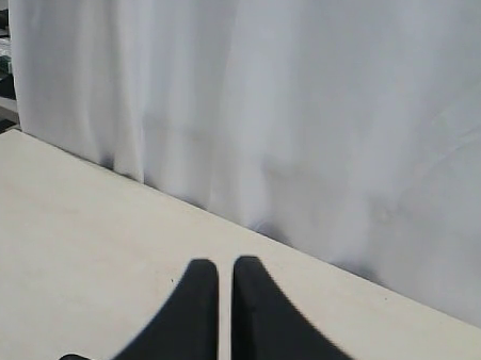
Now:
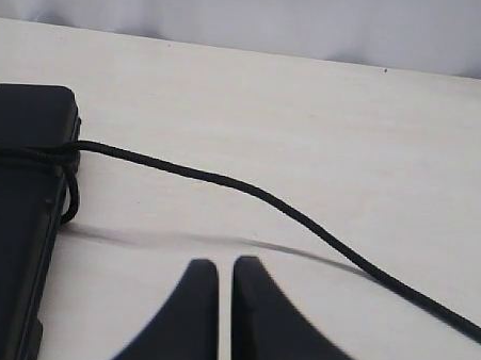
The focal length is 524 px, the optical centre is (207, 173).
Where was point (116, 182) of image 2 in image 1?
out of view
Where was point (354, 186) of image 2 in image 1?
out of view
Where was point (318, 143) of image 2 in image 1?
out of view
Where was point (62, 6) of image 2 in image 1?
[285, 225]
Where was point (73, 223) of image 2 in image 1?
out of view
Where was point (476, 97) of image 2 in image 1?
out of view
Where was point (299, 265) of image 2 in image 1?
out of view
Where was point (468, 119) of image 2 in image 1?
out of view
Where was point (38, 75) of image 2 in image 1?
hidden
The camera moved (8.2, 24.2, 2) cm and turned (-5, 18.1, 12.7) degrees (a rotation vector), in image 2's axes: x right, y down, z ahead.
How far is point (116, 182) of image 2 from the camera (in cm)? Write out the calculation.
In image 1: out of view, so can't triangulate
Depth by eye ≈ 45.4 cm
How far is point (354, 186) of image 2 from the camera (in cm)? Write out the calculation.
In image 1: out of view, so can't triangulate
Depth by eye ≈ 47.4 cm
